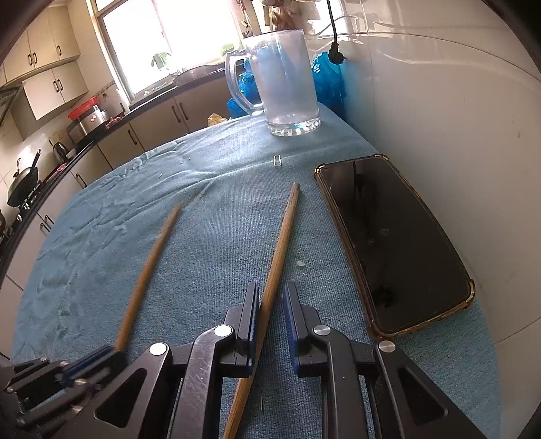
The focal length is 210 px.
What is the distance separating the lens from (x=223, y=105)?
1146 millimetres

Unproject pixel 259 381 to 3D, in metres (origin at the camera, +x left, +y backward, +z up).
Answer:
(0.006, -0.092, -0.089)

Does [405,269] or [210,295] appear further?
[210,295]

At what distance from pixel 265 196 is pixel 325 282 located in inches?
4.02

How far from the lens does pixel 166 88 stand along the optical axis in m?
1.376

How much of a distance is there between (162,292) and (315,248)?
12.4 centimetres

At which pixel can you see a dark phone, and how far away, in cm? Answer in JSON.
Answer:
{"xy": [393, 245], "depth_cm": 12.4}

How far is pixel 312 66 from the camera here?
1.473ft

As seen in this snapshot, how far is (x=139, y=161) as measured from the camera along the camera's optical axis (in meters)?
0.372

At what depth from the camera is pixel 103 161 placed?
1.177m

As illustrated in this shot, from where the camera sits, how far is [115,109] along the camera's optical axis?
1362mm

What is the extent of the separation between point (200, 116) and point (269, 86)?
113.0cm

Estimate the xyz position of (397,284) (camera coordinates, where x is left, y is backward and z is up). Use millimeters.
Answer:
(-76, -106, -38)

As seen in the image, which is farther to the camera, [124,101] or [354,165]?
[124,101]

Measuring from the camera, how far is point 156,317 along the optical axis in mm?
131

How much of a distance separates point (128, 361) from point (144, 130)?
147.0 cm

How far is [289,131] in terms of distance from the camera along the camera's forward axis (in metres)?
0.279

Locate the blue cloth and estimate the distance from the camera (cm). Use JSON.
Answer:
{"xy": [99, 238], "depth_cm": 22.3}

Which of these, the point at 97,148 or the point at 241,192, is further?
the point at 97,148

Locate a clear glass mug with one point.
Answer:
(286, 86)
